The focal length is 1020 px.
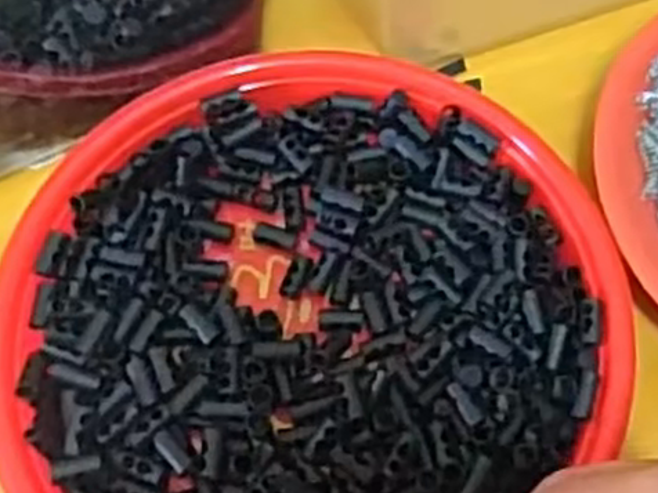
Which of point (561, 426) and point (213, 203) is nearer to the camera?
point (561, 426)

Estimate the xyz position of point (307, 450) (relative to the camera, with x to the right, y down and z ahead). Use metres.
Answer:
(-0.008, 0.077, 0.386)

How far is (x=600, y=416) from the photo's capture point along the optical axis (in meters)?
0.377

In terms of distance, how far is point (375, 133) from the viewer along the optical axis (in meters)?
0.436

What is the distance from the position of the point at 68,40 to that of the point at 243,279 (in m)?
0.120

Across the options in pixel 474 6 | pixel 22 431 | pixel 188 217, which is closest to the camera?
pixel 22 431

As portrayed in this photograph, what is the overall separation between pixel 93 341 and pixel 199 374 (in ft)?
0.139

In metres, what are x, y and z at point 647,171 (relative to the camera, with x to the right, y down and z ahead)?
(0.137, -0.032, 0.429)

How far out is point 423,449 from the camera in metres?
0.386

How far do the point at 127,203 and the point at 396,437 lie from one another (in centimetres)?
14.5

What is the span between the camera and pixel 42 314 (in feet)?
1.317

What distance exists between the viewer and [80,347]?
39.5 centimetres

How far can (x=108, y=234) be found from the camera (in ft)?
1.379

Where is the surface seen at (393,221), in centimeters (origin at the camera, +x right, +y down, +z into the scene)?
(2.7, -1.0, 42.7)

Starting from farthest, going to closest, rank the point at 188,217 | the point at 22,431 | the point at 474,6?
the point at 474,6 → the point at 188,217 → the point at 22,431

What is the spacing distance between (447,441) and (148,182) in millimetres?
161

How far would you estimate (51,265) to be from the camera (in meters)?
0.408

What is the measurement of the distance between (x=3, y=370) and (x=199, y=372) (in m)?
0.072

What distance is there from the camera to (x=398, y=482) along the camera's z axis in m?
0.385

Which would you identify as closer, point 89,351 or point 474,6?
point 89,351

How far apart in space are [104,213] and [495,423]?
178mm

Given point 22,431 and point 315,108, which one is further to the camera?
point 315,108

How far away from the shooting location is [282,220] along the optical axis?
1.411 ft
